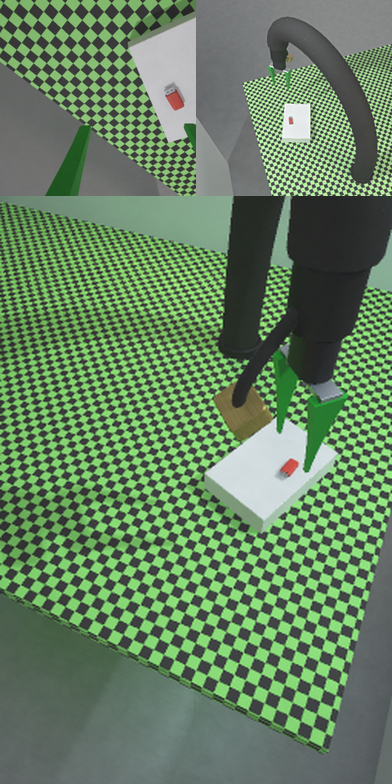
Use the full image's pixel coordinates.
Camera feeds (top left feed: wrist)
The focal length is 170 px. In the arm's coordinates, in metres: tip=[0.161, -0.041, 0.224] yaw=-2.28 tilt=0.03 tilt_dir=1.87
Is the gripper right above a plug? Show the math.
Plug: pixel (173, 98)
Going straight down, the gripper lands at: (129, 54)
Gap right in the picture ≈ 0.065 m
Gap up in the picture ≈ -0.055 m
Picture right, in the arm's axes = (cos(yaw), sin(yaw)) = (cos(-2.28), sin(-2.28)) = (-0.651, -0.759)
Picture up, in the arm's axes = (-sin(yaw), cos(yaw)) = (0.759, -0.651)
Move = gap right × picture right + gap up × picture up = 0.065 × (-0.651, -0.759) + (-0.055) × (0.759, -0.651) = (-0.084, -0.014) m
New position = tip + move = (0.161, -0.041) + (-0.084, -0.014) = (0.077, -0.055) m
Distance to move = √((-0.084)² + (-0.014)²) = 0.085 m
Lined up (within 0.02 m)? 0.085 ≥ 0.02, so no
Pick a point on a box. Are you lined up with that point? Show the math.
Box: pixel (190, 71)
Going straight down, the gripper lands at: (129, 54)
Gap right in the picture ≈ 0.085 m
Gap up in the picture ≈ -0.015 m
Picture right, in the arm's axes = (cos(yaw), sin(yaw)) = (cos(-2.28), sin(-2.28)) = (-0.651, -0.759)
Picture up, in the arm's axes = (-sin(yaw), cos(yaw)) = (0.759, -0.651)
Move = gap right × picture right + gap up × picture up = 0.085 × (-0.651, -0.759) + (-0.015) × (0.759, -0.651) = (-0.067, -0.055) m
New position = tip + move = (0.161, -0.041) + (-0.067, -0.055) = (0.094, -0.096) m
Distance to move = √((-0.067)² + (-0.055)²) = 0.087 m
Lined up (within 0.02 m)? 0.087 ≥ 0.02, so no
